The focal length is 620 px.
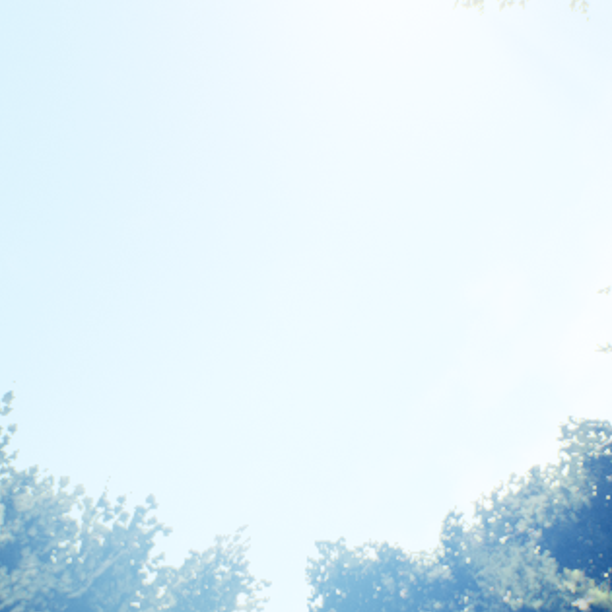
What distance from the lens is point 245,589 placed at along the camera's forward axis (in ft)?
100

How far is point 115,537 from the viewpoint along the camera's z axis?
29.4 meters

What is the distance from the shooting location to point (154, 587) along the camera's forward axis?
28068 mm

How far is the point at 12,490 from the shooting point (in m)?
27.9

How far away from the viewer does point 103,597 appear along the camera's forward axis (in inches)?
1045

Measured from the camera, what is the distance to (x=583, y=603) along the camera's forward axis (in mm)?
64742

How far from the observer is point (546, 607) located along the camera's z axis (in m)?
42.6

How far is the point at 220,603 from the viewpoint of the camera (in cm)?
2810

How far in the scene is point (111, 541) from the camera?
29700 millimetres
